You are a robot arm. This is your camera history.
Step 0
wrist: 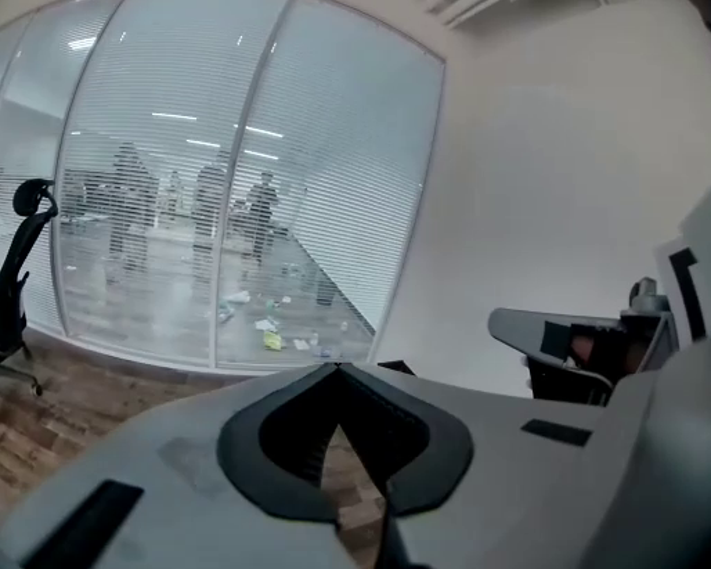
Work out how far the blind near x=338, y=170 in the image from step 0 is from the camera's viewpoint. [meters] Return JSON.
{"estimate_m": 0.964}
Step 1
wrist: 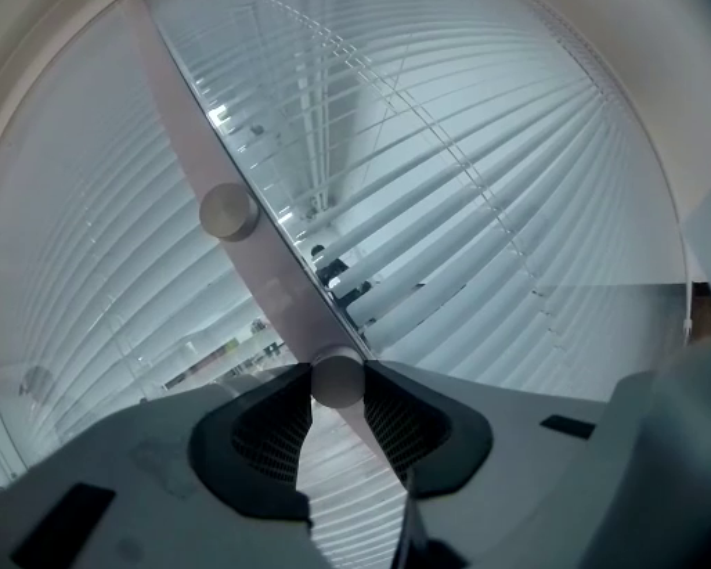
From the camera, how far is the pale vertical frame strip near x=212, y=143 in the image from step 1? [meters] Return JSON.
{"estimate_m": 0.102}
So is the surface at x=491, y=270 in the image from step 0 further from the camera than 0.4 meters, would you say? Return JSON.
{"estimate": true}
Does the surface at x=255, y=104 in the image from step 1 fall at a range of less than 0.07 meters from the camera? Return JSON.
{"estimate": false}
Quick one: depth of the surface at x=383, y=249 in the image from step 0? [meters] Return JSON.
{"estimate_m": 1.226}
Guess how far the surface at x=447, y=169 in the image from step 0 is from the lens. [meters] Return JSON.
{"estimate_m": 1.183}
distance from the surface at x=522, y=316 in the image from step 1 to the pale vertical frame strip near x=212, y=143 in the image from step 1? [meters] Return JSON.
{"estimate_m": 0.270}
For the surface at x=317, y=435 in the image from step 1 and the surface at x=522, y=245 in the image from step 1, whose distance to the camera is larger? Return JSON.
{"estimate": "surface at x=522, y=245 in the image from step 1"}
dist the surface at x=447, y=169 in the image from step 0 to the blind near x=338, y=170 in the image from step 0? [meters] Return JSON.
{"estimate_m": 0.736}
